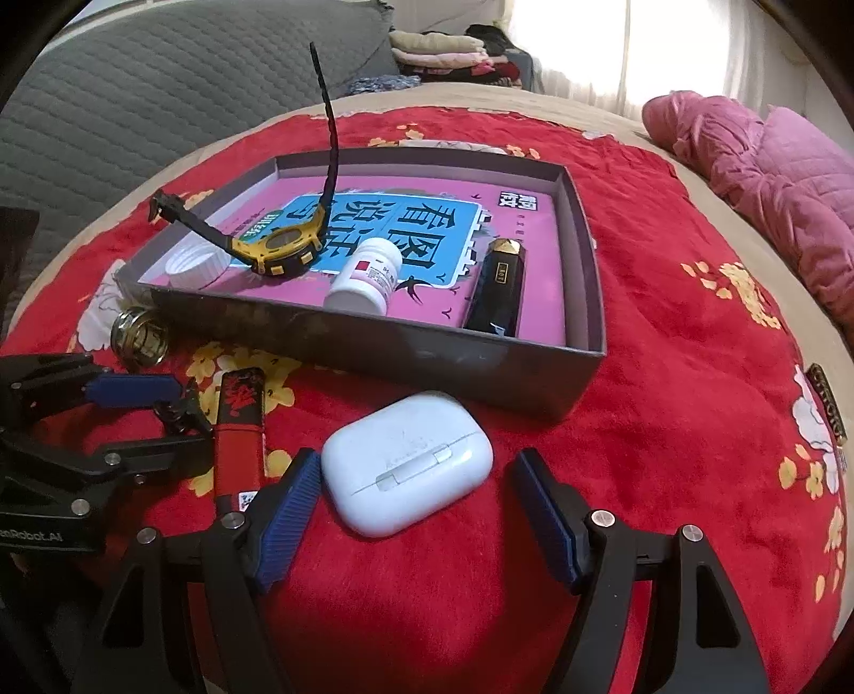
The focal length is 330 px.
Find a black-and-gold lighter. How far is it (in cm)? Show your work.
Pixel: (499, 289)
Edges: (477, 281), (521, 291)
Apparent span = sqrt((521 - 477)^2 + (291 - 281)^2) = 45 px
Physical span ≈ 1.9 cm
Distance = focal length * physical span / apparent span = 330 * 1.9 / 45 = 13.9 cm
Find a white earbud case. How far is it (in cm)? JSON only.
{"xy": [406, 459], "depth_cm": 10.4}
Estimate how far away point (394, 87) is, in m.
1.02
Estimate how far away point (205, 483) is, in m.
0.11
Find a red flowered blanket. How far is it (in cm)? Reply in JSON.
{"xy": [667, 374], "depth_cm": 13.0}
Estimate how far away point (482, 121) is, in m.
0.42
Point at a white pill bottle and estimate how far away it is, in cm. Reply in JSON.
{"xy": [369, 278], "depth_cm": 13.0}
